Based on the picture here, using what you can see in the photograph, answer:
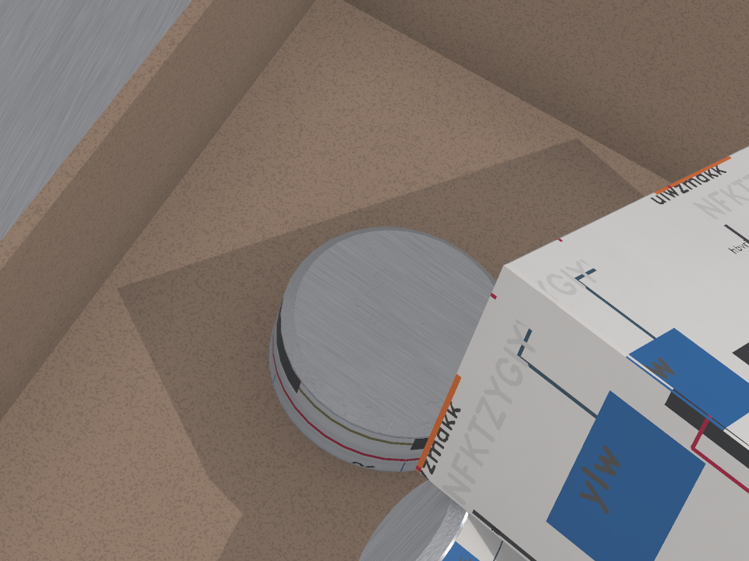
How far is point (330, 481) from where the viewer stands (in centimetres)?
79.3

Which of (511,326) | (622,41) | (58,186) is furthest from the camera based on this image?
(622,41)

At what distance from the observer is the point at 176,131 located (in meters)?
0.796

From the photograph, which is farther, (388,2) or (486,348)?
(388,2)

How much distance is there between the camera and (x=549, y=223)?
869 mm

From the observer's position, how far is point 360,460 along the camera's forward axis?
2.590ft

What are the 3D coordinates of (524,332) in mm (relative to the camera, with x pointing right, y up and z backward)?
(43, -15, -649)

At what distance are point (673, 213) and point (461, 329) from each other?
0.120 m

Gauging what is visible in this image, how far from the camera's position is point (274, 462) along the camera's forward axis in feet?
2.600

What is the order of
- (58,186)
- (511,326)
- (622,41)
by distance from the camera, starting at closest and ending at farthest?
(511,326) → (58,186) → (622,41)

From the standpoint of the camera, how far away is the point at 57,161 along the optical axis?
843 millimetres

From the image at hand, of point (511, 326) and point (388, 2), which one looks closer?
point (511, 326)

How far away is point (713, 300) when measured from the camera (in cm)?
66.5

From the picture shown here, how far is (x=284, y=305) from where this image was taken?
78.9 cm

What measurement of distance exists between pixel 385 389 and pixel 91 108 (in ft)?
0.565

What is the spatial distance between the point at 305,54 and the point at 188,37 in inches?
6.01

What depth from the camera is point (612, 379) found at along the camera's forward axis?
63.4cm

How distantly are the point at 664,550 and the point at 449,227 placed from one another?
24.4 cm

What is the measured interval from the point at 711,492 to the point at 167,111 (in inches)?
9.65

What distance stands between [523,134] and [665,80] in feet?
0.218

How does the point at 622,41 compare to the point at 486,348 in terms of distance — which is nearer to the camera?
the point at 486,348

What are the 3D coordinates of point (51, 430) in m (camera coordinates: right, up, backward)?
(-0.111, -0.052, -0.782)

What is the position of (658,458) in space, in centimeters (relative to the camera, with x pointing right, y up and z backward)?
(7.9, -5.0, -63.2)
